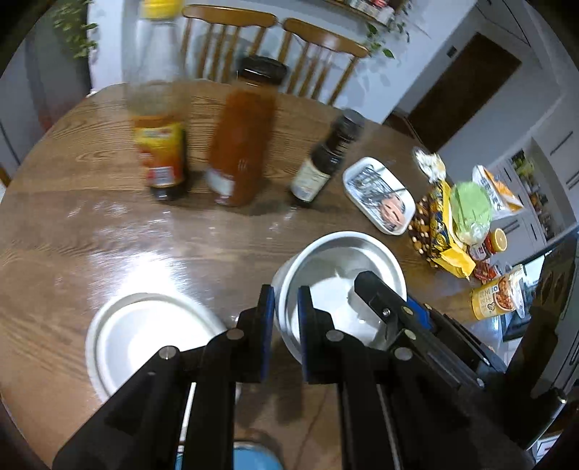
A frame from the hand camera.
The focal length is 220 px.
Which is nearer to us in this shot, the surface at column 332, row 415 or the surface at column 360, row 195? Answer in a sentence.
The surface at column 332, row 415 is nearer.

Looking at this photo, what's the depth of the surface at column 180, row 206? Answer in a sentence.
Its depth is about 0.262 m.

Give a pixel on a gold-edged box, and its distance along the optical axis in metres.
There isn't a gold-edged box in this view.

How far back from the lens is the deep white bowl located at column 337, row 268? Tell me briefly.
Somewhere near 0.158 m.

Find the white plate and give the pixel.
column 145, row 336

